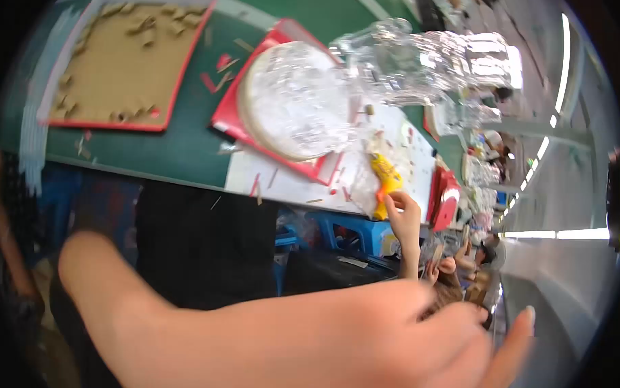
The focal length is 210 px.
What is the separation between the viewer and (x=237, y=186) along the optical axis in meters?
0.314

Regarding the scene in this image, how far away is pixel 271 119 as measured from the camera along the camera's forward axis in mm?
281

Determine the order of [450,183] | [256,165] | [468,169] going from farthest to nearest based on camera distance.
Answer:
[468,169]
[450,183]
[256,165]

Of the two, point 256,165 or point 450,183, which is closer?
point 256,165

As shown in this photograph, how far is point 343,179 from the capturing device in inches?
18.06

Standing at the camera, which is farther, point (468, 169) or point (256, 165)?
point (468, 169)

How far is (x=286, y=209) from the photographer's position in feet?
3.873

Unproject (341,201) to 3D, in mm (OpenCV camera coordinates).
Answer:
(71, 16, 466)

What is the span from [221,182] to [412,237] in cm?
38.1

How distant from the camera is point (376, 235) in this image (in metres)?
1.069

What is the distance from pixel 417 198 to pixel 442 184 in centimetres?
20.6

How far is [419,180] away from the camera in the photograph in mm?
724

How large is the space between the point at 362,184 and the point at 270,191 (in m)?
0.244

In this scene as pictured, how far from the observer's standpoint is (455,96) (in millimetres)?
662

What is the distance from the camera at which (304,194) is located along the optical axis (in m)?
0.405

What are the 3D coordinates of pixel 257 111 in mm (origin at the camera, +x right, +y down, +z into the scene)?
(-75, -119, 275)

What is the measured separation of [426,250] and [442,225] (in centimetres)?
22.1

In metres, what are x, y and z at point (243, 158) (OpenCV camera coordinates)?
(-0.104, -0.056, 0.312)

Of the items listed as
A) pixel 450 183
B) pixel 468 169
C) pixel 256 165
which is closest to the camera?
pixel 256 165

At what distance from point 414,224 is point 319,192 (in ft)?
0.712

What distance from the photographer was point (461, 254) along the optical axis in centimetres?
177.4

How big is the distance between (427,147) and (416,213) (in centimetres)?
49.5
